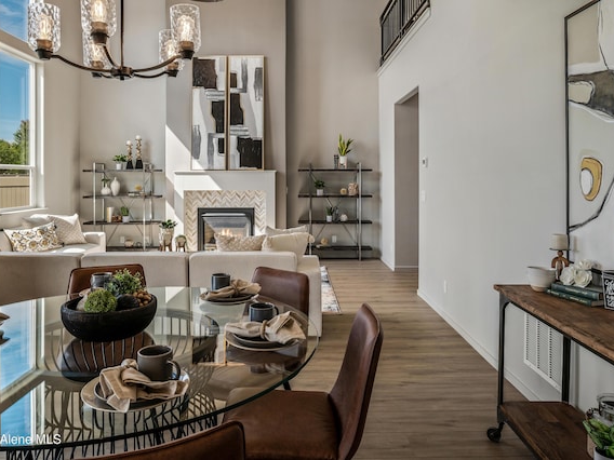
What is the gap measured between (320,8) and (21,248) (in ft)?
19.4

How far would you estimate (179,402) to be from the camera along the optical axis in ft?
4.06

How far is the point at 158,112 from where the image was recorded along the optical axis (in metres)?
8.20

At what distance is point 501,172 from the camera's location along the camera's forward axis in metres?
3.29

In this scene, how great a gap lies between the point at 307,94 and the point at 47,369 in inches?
290

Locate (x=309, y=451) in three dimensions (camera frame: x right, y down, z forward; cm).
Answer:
(1, 70, 153)

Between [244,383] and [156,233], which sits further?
[156,233]

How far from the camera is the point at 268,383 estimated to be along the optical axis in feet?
4.53

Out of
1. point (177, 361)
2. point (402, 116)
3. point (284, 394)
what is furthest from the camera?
point (402, 116)

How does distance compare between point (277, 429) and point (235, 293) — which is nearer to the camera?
point (277, 429)

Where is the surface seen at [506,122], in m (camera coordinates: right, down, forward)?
(1.30, -0.70, 3.21)

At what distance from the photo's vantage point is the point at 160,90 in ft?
26.9

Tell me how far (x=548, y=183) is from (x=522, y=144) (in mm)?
386

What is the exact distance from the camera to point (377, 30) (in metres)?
8.24

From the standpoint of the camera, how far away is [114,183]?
7.99m

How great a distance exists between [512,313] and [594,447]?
1378mm

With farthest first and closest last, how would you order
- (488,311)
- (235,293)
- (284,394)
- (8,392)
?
(488,311) → (235,293) → (284,394) → (8,392)

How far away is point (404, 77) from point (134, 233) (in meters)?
5.00

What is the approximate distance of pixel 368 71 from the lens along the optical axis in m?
8.27

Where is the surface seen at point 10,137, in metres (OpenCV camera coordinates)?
(-3.95, -1.23, 6.42)

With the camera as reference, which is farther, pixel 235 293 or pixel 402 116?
pixel 402 116

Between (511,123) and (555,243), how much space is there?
986 mm

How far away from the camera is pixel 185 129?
7744 millimetres
